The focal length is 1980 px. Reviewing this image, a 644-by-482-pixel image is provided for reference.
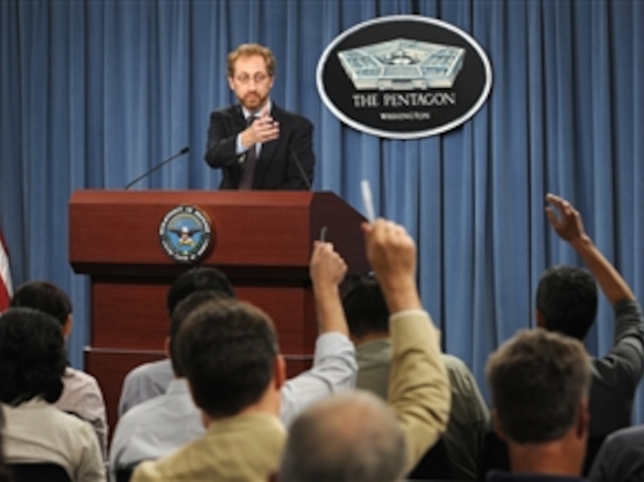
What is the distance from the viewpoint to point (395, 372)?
3.47 meters

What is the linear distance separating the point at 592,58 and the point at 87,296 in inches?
135

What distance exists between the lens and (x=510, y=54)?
11485 millimetres

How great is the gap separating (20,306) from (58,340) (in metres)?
1.42

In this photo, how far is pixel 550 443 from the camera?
3328mm

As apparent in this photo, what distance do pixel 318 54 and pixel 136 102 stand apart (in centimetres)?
119

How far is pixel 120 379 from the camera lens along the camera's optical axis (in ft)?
23.2

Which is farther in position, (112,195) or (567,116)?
(567,116)

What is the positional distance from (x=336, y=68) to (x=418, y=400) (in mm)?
8491

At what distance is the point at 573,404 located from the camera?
134 inches

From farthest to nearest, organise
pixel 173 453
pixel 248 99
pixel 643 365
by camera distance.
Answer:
pixel 248 99, pixel 643 365, pixel 173 453

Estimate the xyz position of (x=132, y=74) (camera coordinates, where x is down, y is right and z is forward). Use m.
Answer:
(-1.03, -1.17, 12.21)

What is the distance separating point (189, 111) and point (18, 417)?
24.2 ft

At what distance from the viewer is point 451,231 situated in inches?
456

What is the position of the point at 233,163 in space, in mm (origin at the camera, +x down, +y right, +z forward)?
(-328, -376, 8394)

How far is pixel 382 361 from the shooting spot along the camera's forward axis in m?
5.27

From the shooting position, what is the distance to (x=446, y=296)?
1158 centimetres

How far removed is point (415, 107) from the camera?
461 inches

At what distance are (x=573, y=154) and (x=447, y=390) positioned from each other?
8.06 meters

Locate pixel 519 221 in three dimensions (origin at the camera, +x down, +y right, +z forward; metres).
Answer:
(-0.12, 1.15, 11.47)

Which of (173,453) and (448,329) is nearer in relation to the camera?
(173,453)

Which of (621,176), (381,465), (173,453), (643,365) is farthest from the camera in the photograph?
(621,176)

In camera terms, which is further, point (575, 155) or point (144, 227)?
point (575, 155)
